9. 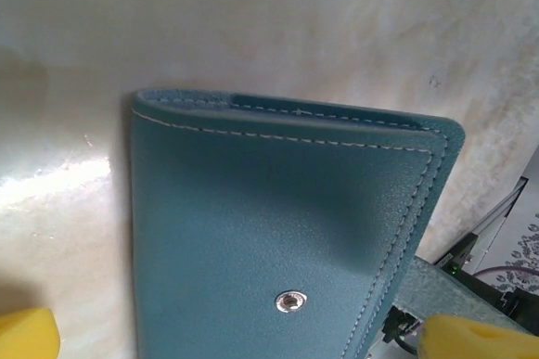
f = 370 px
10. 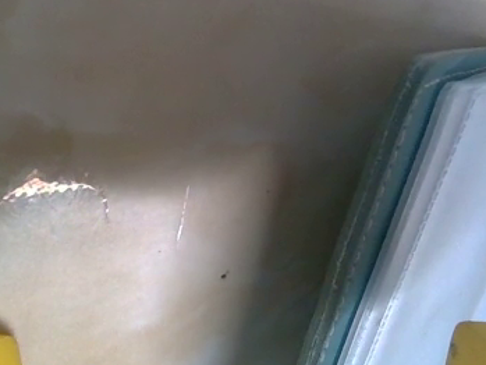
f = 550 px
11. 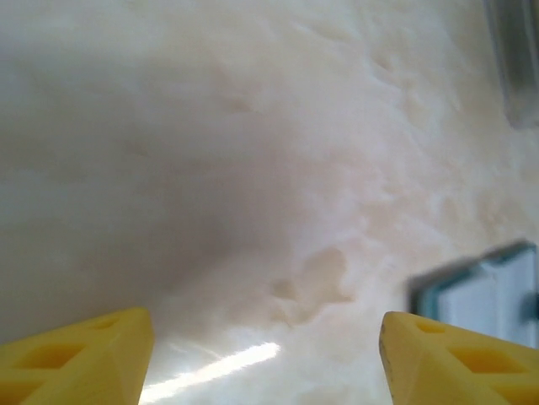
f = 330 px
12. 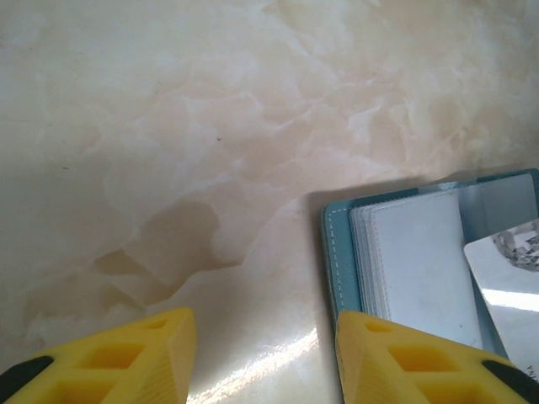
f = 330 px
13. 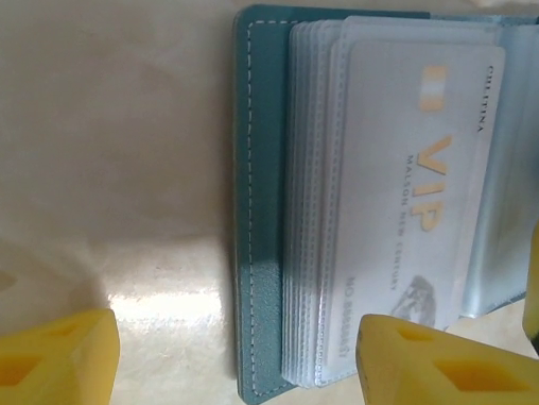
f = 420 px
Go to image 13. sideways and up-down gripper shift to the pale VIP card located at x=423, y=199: 4.9 cm right / 1.8 cm up.
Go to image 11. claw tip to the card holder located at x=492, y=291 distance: 18.1 cm.
